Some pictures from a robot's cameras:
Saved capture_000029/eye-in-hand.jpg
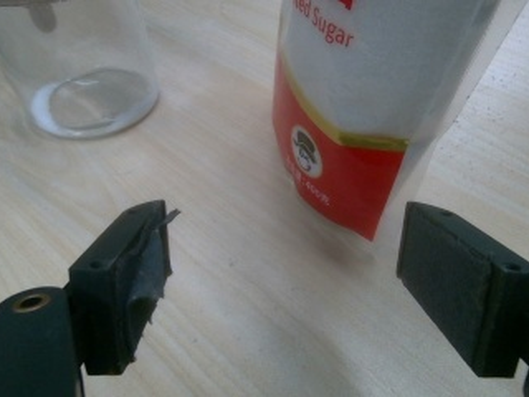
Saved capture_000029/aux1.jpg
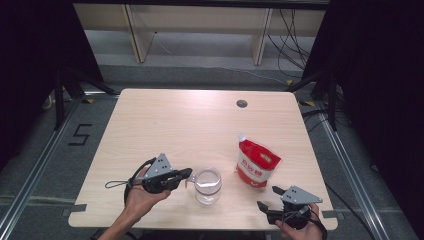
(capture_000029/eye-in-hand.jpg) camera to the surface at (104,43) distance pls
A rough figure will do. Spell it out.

seven inches

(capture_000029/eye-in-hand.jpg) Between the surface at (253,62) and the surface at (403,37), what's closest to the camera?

the surface at (403,37)

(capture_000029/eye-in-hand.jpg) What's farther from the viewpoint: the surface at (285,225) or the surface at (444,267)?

the surface at (285,225)

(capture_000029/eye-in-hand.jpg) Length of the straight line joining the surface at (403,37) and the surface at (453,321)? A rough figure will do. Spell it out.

three inches

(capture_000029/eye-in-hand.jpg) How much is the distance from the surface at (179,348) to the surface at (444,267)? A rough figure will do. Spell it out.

four inches

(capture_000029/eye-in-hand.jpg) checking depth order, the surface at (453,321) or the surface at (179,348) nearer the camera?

the surface at (453,321)

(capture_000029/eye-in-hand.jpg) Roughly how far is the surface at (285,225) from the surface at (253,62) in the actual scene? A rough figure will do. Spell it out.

six inches

